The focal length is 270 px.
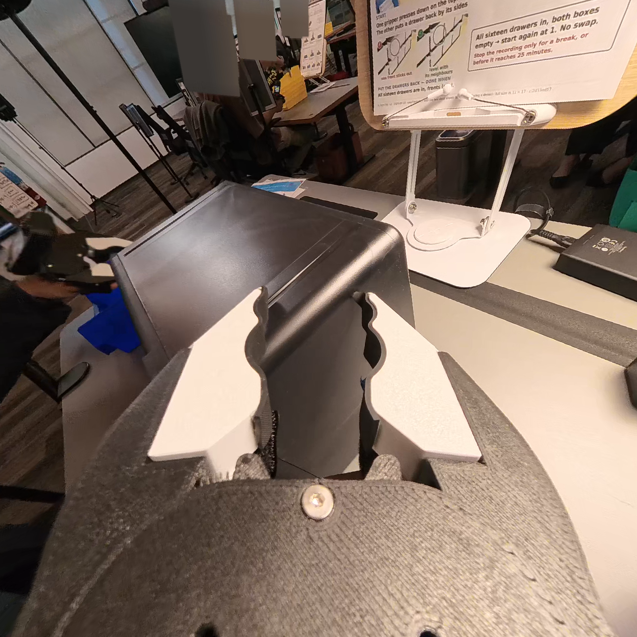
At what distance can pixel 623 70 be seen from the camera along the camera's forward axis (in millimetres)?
225

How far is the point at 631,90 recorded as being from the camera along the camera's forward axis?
230 mm

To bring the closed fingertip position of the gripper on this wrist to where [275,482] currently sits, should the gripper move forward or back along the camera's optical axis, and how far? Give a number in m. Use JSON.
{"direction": "back", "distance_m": 0.100}

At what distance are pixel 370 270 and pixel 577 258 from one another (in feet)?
1.039

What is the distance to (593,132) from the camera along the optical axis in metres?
1.414

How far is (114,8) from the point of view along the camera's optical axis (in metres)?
4.885

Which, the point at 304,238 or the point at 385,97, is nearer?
the point at 304,238

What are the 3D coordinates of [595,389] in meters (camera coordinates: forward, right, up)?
(0.252, 0.261, -0.067)

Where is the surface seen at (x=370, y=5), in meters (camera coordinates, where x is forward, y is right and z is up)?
(0.345, 0.067, 0.404)

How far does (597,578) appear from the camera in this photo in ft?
0.615

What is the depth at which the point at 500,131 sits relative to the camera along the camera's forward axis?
1.576 metres

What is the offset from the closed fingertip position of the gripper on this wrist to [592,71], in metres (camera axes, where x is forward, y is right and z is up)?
(0.084, 0.244, 0.205)

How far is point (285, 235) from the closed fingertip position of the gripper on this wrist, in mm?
65

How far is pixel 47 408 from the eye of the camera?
205.6 centimetres

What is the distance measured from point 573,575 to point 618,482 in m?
0.269

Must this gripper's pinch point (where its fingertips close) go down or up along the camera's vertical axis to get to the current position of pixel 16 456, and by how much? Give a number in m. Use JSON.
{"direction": "down", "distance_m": 0.961}

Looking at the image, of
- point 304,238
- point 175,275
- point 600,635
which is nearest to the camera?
point 600,635

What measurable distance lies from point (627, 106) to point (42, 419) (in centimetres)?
368.4

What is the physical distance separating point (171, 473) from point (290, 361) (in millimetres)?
84

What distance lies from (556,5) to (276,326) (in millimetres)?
372

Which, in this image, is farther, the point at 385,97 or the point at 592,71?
the point at 385,97

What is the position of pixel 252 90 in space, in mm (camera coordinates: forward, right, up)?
(1769, -436, 1512)

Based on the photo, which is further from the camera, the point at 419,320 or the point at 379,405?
the point at 419,320

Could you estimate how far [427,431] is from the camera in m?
0.068

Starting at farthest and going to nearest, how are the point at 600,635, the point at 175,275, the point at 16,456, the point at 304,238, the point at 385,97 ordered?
1. the point at 16,456
2. the point at 385,97
3. the point at 175,275
4. the point at 304,238
5. the point at 600,635

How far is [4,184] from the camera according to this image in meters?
1.847

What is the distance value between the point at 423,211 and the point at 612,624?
507mm
